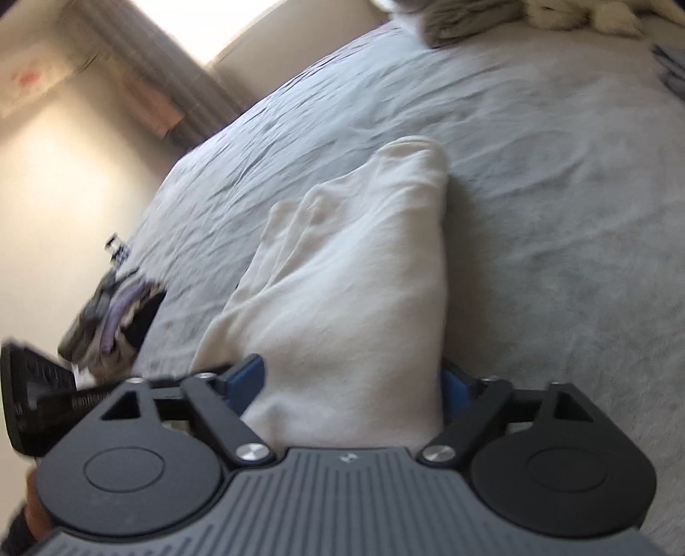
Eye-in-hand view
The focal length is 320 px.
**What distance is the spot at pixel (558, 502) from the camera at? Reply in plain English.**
Approximately 3.7 centimetres.

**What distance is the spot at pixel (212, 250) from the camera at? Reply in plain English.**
Approximately 44.5 centimetres.

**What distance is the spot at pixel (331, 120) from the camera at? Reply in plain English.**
Approximately 49.0 centimetres.

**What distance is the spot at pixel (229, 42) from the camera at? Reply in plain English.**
Approximately 180.1 centimetres.

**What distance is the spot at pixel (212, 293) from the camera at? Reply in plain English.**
Approximately 36.2 centimetres.

